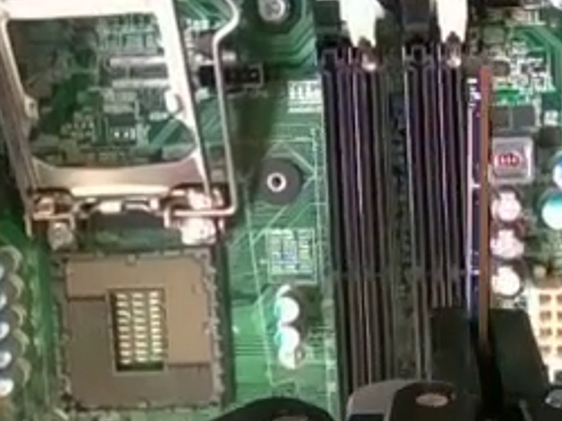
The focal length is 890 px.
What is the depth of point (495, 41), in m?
0.218
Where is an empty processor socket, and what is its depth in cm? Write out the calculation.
Pixel: (140, 332)
Opposite edges: (138, 254), (145, 405)
Size in the image = √((145 - 138)² + (405 - 254)²) = 151 px
True size ≈ 3.9 cm
Depth = focal length · true size / size in the image = 890 · 3.9 / 151 = 23.0 cm
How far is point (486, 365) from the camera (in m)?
0.148
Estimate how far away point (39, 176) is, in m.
0.218
